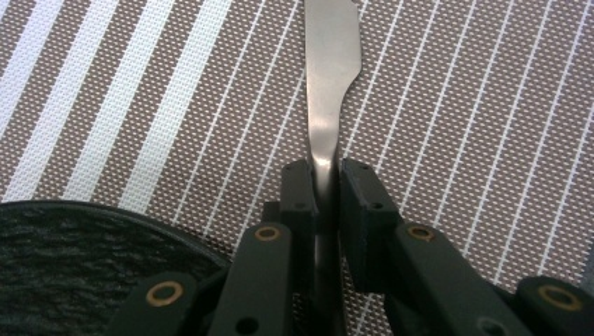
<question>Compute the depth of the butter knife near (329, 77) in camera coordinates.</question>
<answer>~9 centimeters.</answer>
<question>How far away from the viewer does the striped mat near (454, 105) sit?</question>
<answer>~11 centimeters.</answer>
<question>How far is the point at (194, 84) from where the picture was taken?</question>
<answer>~12 centimeters.</answer>
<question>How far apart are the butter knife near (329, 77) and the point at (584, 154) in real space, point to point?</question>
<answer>~10 centimeters.</answer>
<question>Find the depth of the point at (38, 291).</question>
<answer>~10 centimeters.</answer>
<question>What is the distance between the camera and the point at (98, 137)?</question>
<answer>~12 centimeters.</answer>
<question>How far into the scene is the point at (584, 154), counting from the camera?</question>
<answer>~11 centimeters.</answer>
